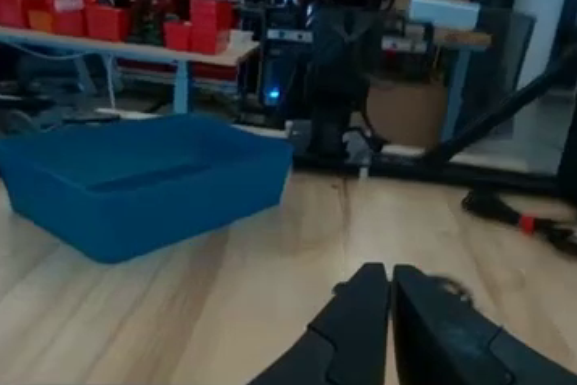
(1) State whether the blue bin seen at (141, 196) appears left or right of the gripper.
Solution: Easy: left.
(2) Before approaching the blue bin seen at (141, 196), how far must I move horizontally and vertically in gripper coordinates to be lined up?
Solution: Move the gripper 0.19 m to the left and 0.09 m down.
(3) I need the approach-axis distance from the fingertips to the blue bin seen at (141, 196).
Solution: It's 0.33 m.
